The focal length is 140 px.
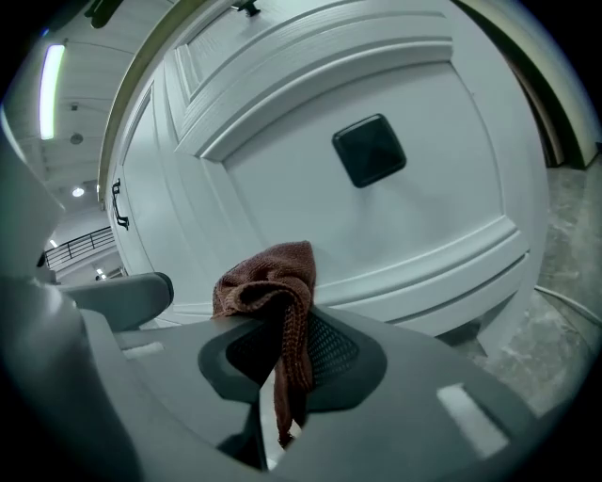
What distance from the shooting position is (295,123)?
0.08 m

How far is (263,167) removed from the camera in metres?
0.09

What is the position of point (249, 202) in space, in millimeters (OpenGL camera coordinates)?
(-39, 26, -103)

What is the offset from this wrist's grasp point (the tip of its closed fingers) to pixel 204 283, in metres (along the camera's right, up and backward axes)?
(-0.113, -0.005, -0.046)

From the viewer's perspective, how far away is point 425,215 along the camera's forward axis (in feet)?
0.24

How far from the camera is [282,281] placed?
0.10m

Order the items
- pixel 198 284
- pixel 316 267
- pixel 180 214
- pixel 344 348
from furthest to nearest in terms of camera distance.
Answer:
pixel 198 284
pixel 180 214
pixel 316 267
pixel 344 348

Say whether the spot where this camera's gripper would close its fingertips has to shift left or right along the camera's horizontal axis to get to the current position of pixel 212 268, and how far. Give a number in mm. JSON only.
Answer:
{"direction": "left", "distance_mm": 88}

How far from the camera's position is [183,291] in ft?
0.61

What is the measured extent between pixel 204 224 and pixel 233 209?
0.132 feet

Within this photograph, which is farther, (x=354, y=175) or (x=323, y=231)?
(x=323, y=231)

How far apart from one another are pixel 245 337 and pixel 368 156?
113mm

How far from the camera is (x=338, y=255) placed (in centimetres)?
9.8

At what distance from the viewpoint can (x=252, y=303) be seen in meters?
0.09

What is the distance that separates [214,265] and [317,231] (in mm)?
112

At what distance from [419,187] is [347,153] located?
0.167 ft

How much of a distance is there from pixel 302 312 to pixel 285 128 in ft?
0.42

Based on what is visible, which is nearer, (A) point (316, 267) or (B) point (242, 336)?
(B) point (242, 336)

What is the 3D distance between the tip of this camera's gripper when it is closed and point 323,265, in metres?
0.04

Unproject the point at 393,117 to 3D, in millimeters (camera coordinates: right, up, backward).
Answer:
(56, 72, -61)

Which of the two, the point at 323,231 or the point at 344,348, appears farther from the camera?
the point at 323,231

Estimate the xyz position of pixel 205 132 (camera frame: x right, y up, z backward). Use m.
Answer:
(-0.079, 0.087, -0.089)

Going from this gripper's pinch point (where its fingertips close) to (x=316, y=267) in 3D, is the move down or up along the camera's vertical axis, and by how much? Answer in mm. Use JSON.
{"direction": "up", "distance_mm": 30}

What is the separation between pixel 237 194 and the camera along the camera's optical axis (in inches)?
4.05

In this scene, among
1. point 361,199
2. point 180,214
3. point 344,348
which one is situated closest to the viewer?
point 344,348

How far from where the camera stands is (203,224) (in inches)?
4.64
